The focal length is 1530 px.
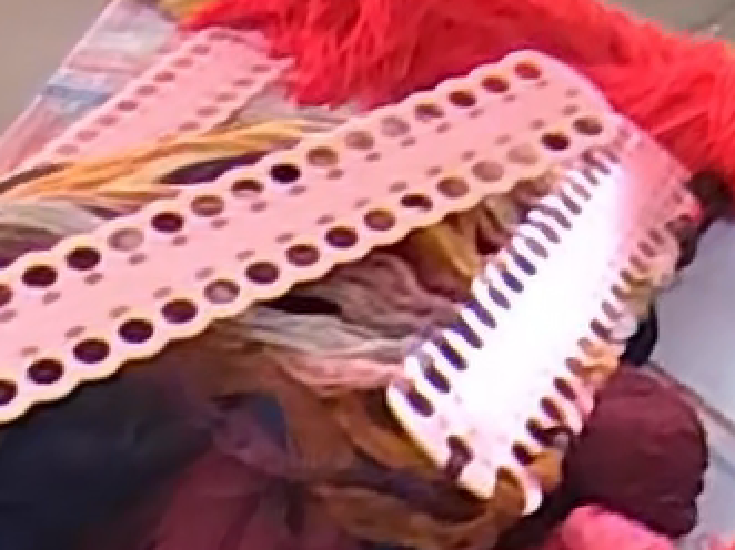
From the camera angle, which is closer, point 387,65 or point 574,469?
point 574,469

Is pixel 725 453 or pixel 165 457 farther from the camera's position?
pixel 725 453

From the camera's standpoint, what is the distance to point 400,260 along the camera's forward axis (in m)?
0.519

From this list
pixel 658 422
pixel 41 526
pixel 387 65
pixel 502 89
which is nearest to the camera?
pixel 41 526

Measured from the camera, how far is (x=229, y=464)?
0.479 m

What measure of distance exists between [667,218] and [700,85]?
81 mm

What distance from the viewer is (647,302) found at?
587mm

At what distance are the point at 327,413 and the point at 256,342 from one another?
0.122ft

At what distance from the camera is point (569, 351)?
1.757 feet

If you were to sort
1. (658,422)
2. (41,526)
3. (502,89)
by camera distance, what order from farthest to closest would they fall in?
(502,89)
(658,422)
(41,526)

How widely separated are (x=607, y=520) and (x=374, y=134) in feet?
0.558

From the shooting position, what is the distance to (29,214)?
1.764 ft

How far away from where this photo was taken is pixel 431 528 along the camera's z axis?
463 millimetres

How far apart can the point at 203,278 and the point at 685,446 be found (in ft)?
0.576

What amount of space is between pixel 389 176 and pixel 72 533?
6.65 inches

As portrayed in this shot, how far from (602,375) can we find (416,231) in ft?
0.272

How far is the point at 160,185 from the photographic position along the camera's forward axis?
54.7cm

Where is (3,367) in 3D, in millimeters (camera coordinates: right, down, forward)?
(-114, 29, 486)

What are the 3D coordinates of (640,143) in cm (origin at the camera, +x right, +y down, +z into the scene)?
(12.1, -5.9, 67.6)

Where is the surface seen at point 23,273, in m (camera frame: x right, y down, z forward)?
(-0.114, 0.000, 0.511)

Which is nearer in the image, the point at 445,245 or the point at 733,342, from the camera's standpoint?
the point at 445,245

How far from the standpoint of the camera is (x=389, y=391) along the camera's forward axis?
1.517 feet

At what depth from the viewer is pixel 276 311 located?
0.509 m
